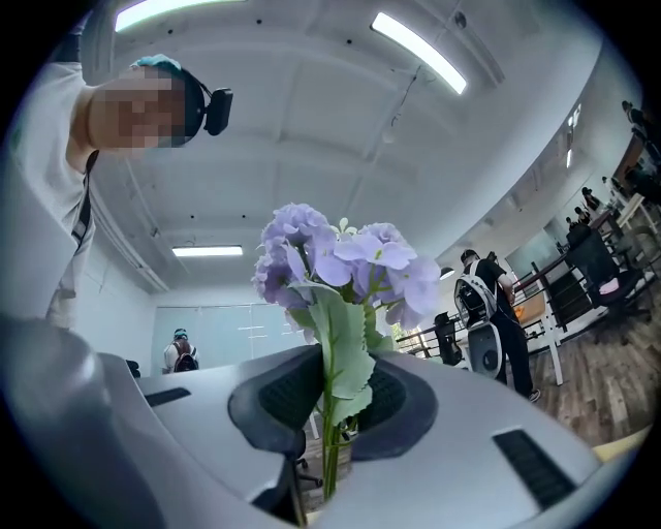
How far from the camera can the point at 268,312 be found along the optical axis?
3.381m

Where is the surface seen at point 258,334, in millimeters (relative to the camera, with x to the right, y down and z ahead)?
(-1609, 1441, 3036)

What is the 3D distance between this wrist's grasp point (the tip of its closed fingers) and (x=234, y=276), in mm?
4281

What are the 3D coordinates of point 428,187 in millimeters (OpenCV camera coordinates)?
(2146, -1813, 3025)

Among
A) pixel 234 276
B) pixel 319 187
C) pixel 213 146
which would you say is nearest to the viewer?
pixel 213 146

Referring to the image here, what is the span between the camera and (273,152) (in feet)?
7.013

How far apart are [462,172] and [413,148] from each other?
3.472 feet

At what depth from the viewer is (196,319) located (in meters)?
2.719

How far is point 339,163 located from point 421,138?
170.3 cm

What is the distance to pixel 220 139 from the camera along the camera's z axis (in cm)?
169.6

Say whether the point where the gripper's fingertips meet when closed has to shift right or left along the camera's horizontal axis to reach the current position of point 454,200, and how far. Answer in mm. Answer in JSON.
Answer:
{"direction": "right", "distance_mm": 2395}

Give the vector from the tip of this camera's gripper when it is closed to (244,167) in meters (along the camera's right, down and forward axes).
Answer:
(-1.511, -1.743, 2.086)

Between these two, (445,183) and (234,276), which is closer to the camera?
(445,183)

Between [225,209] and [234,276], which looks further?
[234,276]

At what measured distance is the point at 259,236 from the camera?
11.168ft

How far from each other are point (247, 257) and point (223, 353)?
2392mm

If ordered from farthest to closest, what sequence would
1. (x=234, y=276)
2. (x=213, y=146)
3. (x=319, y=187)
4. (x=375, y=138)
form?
(x=234, y=276) → (x=319, y=187) → (x=375, y=138) → (x=213, y=146)

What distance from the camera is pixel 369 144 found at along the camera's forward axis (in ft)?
7.644

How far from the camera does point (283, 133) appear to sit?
1.939 m

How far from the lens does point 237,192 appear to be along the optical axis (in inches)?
98.96

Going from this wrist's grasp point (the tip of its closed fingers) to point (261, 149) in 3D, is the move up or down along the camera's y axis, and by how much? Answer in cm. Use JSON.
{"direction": "up", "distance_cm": 194.8}

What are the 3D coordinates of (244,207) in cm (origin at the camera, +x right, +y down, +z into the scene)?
(-180.7, -121.6, 281.0)

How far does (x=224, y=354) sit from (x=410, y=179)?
17.785 feet

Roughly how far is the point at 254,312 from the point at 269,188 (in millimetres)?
2657

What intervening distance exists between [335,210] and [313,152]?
53.92 inches

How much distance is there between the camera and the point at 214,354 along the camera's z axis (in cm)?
248.4

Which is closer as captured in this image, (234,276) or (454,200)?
(454,200)
